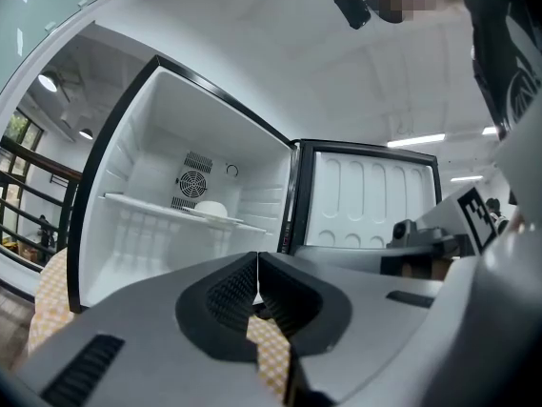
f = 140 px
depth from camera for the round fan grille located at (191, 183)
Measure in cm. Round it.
41 cm
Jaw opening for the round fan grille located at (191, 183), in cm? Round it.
8 cm
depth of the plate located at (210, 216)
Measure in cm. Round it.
29 cm
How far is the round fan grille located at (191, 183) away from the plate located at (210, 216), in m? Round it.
0.17 m
